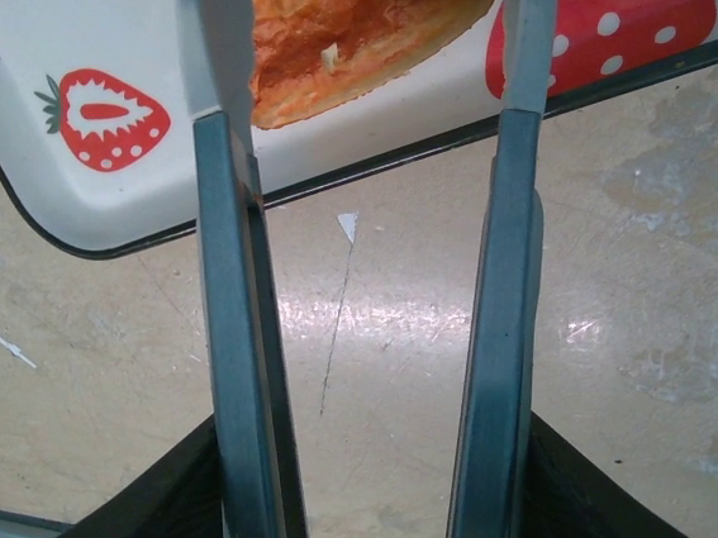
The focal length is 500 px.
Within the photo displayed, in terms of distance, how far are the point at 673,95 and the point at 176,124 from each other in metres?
0.196

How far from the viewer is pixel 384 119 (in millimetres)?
192

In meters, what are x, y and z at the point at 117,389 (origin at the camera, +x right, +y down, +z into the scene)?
(-0.146, 0.072, 0.301)

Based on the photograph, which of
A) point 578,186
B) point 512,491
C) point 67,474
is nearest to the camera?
point 512,491

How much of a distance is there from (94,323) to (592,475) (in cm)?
28.5

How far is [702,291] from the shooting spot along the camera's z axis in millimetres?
190

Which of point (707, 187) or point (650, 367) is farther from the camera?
point (650, 367)

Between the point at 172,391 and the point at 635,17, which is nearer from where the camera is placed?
the point at 635,17

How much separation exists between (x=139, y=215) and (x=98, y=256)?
0.029 metres

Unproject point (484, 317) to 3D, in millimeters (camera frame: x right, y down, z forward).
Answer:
(20, 8, 78)

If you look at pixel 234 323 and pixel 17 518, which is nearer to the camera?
pixel 234 323

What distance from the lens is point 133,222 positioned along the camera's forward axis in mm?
238

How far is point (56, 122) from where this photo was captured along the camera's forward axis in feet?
0.766

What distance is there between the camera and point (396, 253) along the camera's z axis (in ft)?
0.716

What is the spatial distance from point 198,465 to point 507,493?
0.045 meters

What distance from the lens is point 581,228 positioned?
19.3 cm

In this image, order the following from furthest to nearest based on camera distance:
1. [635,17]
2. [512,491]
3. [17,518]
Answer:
[17,518] → [635,17] → [512,491]

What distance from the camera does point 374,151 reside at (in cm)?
19.1

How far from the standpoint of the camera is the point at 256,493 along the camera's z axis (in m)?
0.074

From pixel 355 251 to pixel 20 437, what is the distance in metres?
0.293

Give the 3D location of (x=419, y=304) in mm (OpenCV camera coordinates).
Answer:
(27, 16, 225)

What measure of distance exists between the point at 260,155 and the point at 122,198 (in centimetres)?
7.9

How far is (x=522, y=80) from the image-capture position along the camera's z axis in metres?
0.084
